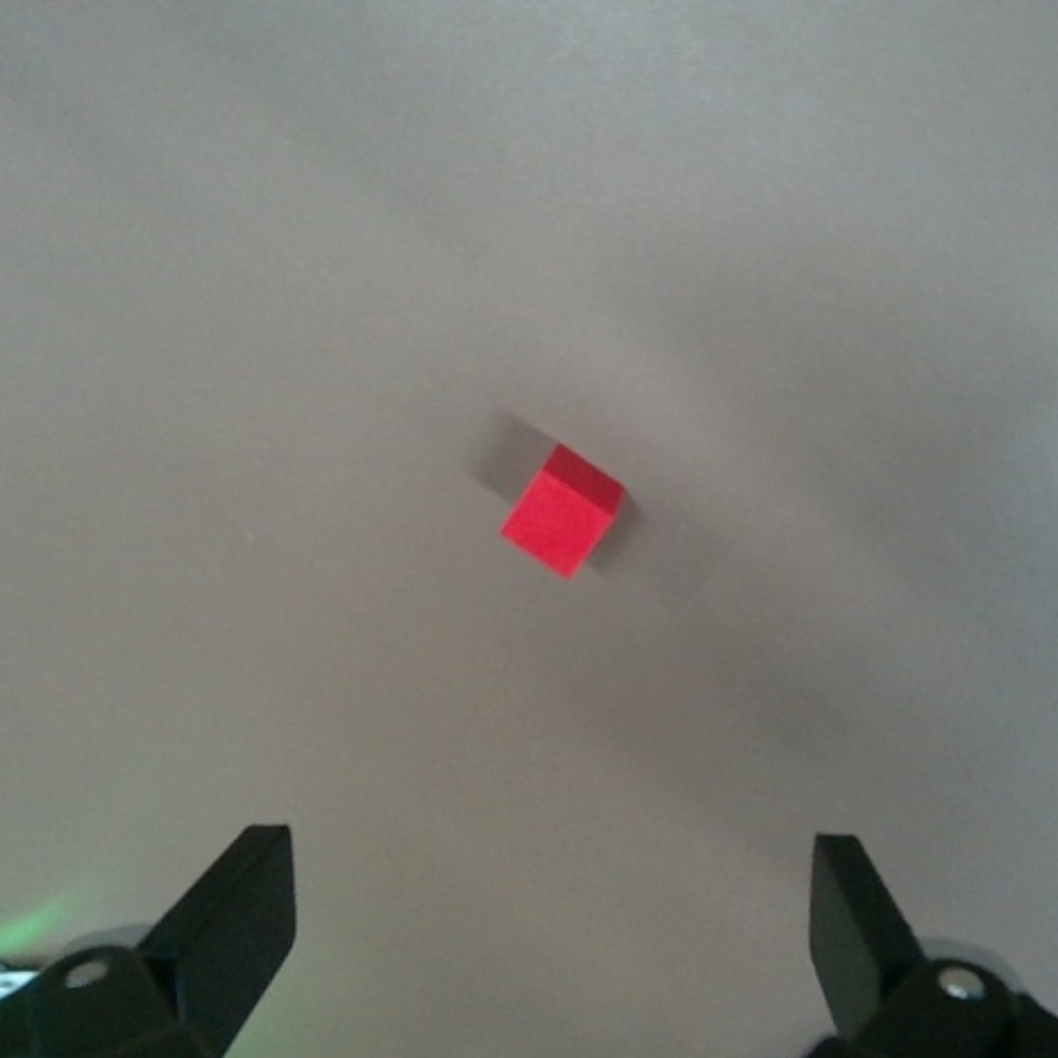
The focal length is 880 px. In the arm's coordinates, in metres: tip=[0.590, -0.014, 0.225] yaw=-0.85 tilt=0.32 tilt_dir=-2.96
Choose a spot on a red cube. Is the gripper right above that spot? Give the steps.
Red cube: at (564, 511)
Going straight down, the gripper lands at: (674, 510)
Offset right in the picture ≈ -0.040 m
Offset up in the picture ≈ 0.009 m
Picture right, in the arm's axes = (cos(yaw), sin(yaw)) = (cos(-0.85), sin(-0.85)) = (0.660, -0.751)
Picture up, in the arm's axes = (-sin(yaw), cos(yaw)) = (0.751, 0.660)
Move = offset right · picture right + offset up · picture up = -0.040 · (0.660, -0.751) + 0.009 · (0.751, 0.660) = (-0.020, 0.036) m
Goal = tip + move = (0.590, -0.014) + (-0.020, 0.036) = (0.570, 0.022) m
Length of the move = √((-0.020)² + 0.036²) = 0.041 m
Lined up (within 0.02 m)? 0.041 ≥ 0.02, so no
